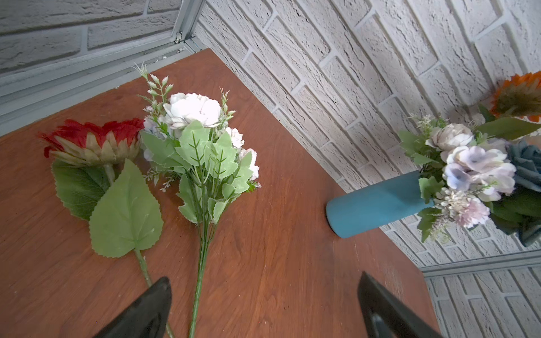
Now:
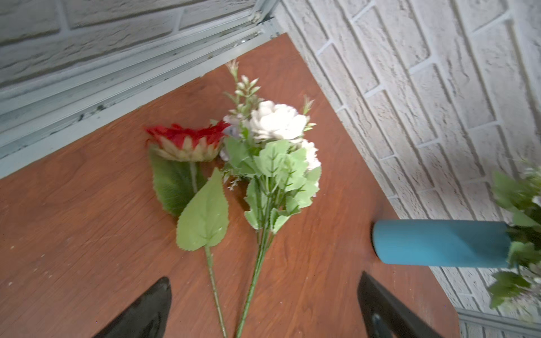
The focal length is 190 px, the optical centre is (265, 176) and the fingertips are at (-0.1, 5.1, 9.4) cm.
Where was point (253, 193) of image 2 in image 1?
[187, 189]
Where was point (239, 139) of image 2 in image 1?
[161, 137]
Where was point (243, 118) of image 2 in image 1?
[159, 115]
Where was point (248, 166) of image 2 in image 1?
[173, 161]
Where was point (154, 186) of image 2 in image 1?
[58, 193]
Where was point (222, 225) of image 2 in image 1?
[154, 226]
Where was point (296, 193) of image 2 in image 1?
[232, 180]
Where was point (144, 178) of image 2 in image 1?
[49, 192]
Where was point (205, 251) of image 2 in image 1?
[136, 256]
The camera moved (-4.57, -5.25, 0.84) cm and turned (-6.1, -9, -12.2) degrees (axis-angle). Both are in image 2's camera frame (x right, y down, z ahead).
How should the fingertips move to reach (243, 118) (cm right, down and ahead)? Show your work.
Match in image 1: (159, 115)
Lens distortion: small
Corrected for the turn = (159, 115) rotated by (6.1, 9, 12.2) degrees = (208, 79)
Parallax in y = 79 - 118 = -39 px
Pixels from centre = 79 - 176 = -97 px
Depth = (focal length * move down - pixels from centre * move ahead) / parallax = (190 * (-5.25) - (-97) * 0.84) / (-39) = (-997.5 - (-81.48)) / (-39) = -916.02 / (-39) = 23.5 cm
Right of the camera ~ -2.8 cm
Down from the camera ~ -6.6 cm
Offset = (right, down, depth) - fingertips = (-2.8, -6.6, 23.5) - (-0.1, 5.1, 9.4) = (-2.7, -11.7, 14.1) cm
If I closed now, would that point be between the fingertips? no
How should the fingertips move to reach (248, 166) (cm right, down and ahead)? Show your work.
Match in image 1: (173, 161)
Lens distortion: small
Corrected for the turn = (173, 161) rotated by (6.1, 9, 12.2) degrees = (213, 127)
Parallax in y = 127 - 166 = -39 px
Pixels from centre = 127 - 176 = -49 px
Depth = (focal length * move down - pixels from centre * move ahead) / parallax = (190 * (-5.25) - (-49) * 0.84) / (-39) = (-997.5 - (-41.16)) / (-39) = -956.34 / (-39) = 24.5 cm
Right of the camera ~ -2.3 cm
Down from the camera ~ -1.1 cm
Offset = (right, down, depth) - fingertips = (-2.3, -1.1, 24.5) - (-0.1, 5.1, 9.4) = (-2.2, -6.2, 15.1) cm
If I closed now, would that point be between the fingertips? no
